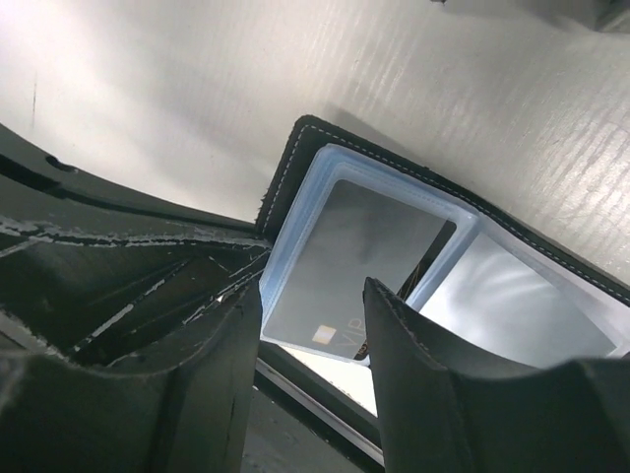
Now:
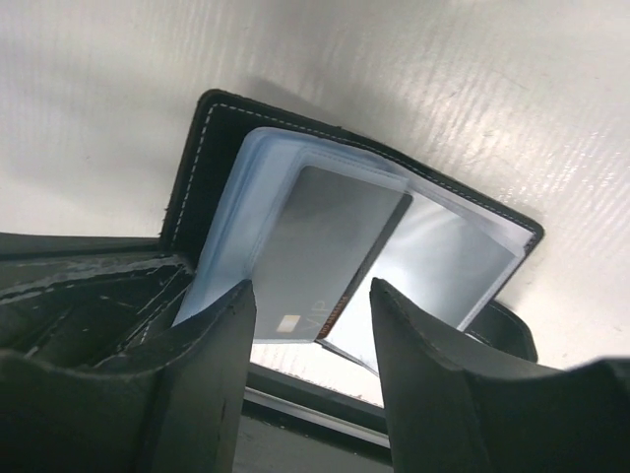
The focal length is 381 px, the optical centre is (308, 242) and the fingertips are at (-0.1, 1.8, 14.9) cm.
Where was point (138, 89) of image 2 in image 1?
[257, 107]
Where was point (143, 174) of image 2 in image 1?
[253, 174]
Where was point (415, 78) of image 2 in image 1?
[512, 122]
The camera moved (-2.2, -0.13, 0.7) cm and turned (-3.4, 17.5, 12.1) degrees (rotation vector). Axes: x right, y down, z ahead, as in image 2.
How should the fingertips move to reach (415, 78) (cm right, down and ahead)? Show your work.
Same point in image 1: (512, 122)
Lens distortion: small
Without the rotation = (512, 122) rotated by (3.4, -17.5, -12.1) degrees = (355, 84)
Parallax in x = 355 - 415 = -60 px
Pixels from centre = 355 - 308 = 47 px
Depth = (focal length * move right - pixels from centre * move ahead) / parallax = (381 * (-2.2) - 47 * 0.7) / (-60) = (-838.2 - 32.9) / (-60) = -871.1 / (-60) = 14.5 cm
Right of the camera = (x - centre x) * depth / focal length = (415 - 308) * 14.5 / 381 = 4.1 cm
Down from the camera = (y - centre y) * depth / focal length = (78 - 242) * 14.5 / 381 = -6.2 cm
Offset = (right, down, depth) - fingertips = (4.1, -6.2, 14.5) - (-0.1, 1.8, 14.9) = (4.2, -8.0, -0.4) cm
Between the fingers? no
